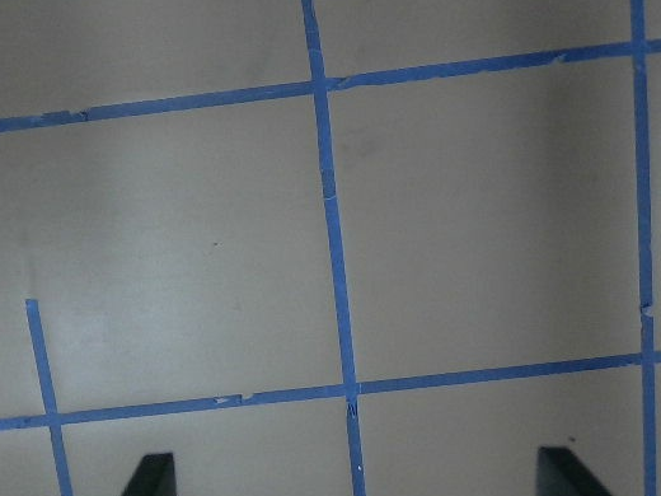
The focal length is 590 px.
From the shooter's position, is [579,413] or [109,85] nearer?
[109,85]

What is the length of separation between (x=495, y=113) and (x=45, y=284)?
0.374 meters

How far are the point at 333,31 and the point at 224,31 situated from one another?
8.1 centimetres

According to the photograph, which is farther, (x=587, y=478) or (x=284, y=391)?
(x=284, y=391)

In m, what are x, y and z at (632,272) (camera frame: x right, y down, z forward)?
(0.236, 0.019, 0.472)

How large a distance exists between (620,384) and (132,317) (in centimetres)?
39.7

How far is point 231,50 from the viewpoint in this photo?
439 mm

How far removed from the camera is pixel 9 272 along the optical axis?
1.509ft

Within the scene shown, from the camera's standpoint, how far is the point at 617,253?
470 mm

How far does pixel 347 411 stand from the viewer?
484 millimetres

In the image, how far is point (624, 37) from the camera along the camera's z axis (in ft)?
1.458

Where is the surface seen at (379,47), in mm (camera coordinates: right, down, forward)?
(36, -149, 441)

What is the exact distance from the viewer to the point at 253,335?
18.61 inches

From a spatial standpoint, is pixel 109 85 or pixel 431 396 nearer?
pixel 109 85

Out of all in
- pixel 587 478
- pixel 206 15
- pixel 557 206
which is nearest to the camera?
pixel 587 478

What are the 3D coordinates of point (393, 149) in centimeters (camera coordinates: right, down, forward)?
(4.8, -7.5, 45.3)

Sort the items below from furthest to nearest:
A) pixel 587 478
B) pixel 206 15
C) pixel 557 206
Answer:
pixel 557 206 > pixel 206 15 > pixel 587 478

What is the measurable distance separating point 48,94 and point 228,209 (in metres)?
0.160

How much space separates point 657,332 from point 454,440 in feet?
0.601

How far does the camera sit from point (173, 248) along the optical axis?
1.511 feet

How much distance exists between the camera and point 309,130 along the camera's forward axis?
0.449 meters

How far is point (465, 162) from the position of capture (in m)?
0.456
